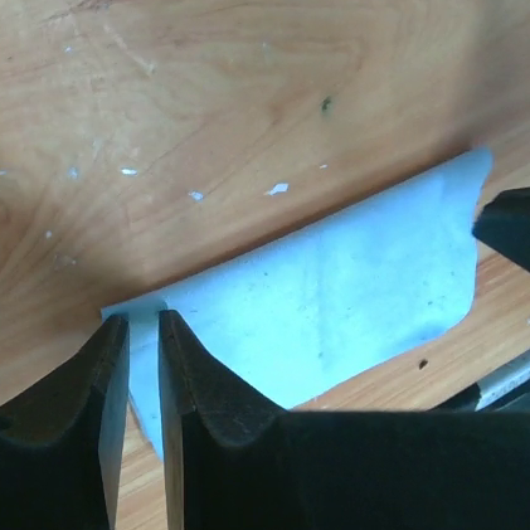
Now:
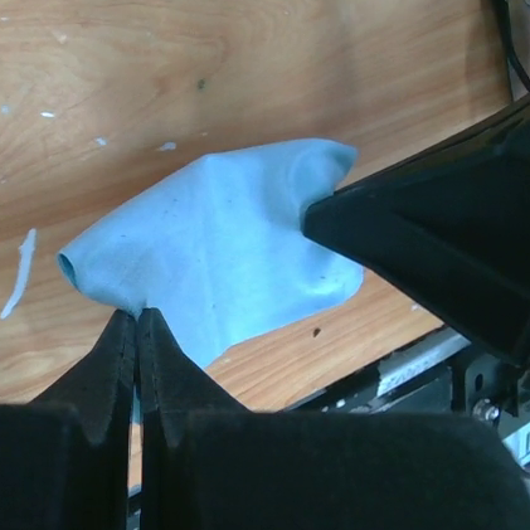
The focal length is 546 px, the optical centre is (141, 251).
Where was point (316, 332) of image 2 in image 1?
[423, 364]
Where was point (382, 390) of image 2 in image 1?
[481, 406]
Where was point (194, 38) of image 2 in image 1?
[323, 43]
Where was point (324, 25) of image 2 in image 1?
[490, 3]
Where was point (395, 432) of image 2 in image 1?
on the gripper
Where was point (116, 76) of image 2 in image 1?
[219, 108]
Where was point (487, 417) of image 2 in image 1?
out of view
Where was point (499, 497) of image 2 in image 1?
on the gripper
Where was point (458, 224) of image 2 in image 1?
out of view
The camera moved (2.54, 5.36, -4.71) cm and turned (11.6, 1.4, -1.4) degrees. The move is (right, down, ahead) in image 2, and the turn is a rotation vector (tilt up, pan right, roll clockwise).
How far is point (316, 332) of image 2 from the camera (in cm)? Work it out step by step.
Match in image 1: (423, 364)
Lens distortion: small
With the camera's turn undone = (423, 364) rotated by (-11.6, -1.4, 1.4) degrees = (420, 491)
Shift in y = 491 - 332 = 159 px
Pixels from centre = 491 - 251 = 240 px
Depth = (focal length * move down - pixels from centre * move ahead) / shift = (546 * 5.36 - 240 * (-4.71)) / 159 = (2926.56 - (-1130.4)) / 159 = 4056.96 / 159 = 25.5 cm
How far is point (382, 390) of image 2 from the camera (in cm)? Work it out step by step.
Match in image 1: (481, 406)
Lens distortion: small
With the camera's turn undone = (481, 406) rotated by (-11.6, -1.4, 1.4) degrees = (485, 540)
Shift in y = 540 - 390 = 150 px
Pixels from centre = 540 - 251 = 289 px
Depth = (focal length * move down - pixels from centre * move ahead) / shift = (546 * 5.36 - 289 * (-4.71)) / 150 = (2926.56 - (-1361.19)) / 150 = 4287.75 / 150 = 28.6 cm
